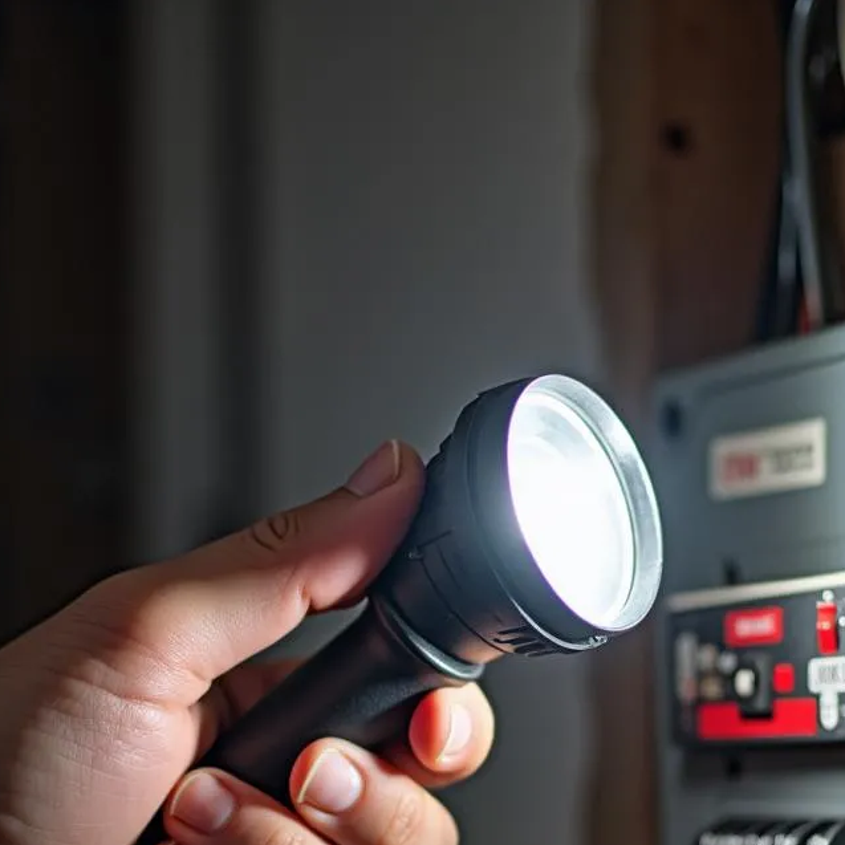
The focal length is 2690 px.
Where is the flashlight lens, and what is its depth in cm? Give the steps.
Position in the image: (571, 504)
Opposite edges: (533, 385), (609, 626)
Size in the image = √((609 - 533)² + (626 - 385)²) = 253 px
Real size ≈ 4.9 cm
Distance from the camera = focal length · real size / size in the image = 2690 · 4.9 / 253 = 52.1 cm
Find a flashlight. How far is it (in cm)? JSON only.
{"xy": [431, 620], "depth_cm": 52.3}
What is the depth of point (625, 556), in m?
0.524
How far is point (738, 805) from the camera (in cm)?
58.7
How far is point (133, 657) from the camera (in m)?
0.543
